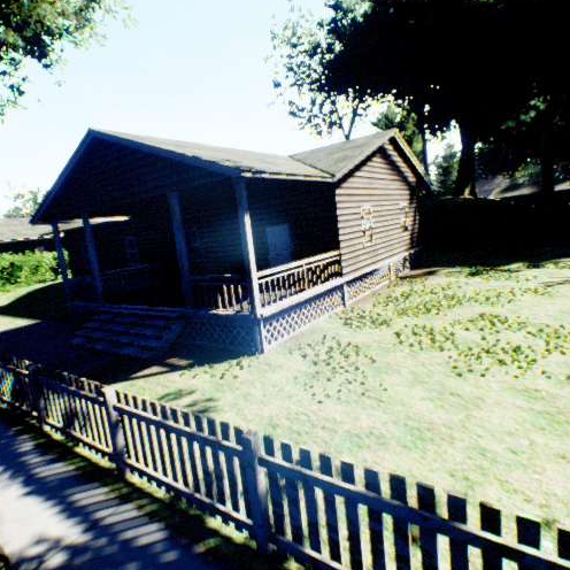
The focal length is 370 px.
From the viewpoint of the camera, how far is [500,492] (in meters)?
4.24

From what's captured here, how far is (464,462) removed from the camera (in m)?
4.77

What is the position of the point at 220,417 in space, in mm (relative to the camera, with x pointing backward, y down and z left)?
(-6454, 2319, 1149)

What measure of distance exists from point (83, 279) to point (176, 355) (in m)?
6.60

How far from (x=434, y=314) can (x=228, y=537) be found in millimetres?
9151

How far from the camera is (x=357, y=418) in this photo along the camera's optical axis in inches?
236

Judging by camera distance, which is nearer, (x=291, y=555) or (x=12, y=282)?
(x=291, y=555)

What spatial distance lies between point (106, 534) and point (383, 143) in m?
16.9

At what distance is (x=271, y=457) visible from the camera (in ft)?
11.2

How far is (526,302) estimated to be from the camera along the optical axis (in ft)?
37.9

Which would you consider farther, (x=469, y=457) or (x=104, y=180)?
(x=104, y=180)

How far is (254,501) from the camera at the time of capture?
354cm

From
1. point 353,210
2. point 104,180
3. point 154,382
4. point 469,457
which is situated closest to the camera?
point 469,457

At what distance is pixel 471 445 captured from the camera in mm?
5088

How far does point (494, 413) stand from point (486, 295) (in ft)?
25.7

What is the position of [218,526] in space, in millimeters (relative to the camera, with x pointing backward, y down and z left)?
(-4083, 2663, 736)

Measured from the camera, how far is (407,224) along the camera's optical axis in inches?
770

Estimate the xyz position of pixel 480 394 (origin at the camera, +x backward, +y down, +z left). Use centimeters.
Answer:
(-638, 183, -328)

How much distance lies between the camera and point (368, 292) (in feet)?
50.4

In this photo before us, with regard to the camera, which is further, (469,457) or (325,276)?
(325,276)

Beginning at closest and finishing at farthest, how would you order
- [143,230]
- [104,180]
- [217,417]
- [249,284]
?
1. [217,417]
2. [249,284]
3. [104,180]
4. [143,230]

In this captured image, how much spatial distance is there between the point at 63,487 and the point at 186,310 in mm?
6103

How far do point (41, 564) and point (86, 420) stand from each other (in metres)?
2.10
